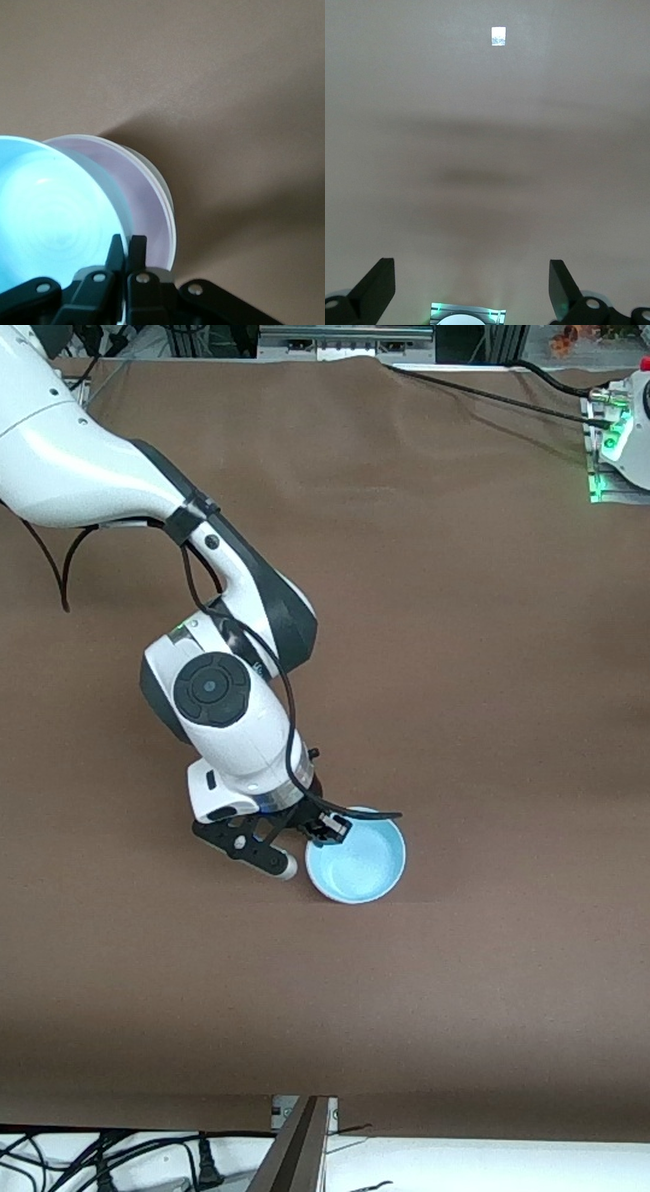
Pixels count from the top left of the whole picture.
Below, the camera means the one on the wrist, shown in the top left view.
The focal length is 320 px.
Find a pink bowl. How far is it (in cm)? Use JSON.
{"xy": [143, 199], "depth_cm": 22.1}
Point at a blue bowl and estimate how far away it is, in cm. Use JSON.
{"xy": [10, 220], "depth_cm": 19.4}
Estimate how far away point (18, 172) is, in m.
0.190
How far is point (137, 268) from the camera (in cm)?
12.6
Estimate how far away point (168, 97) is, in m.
0.221
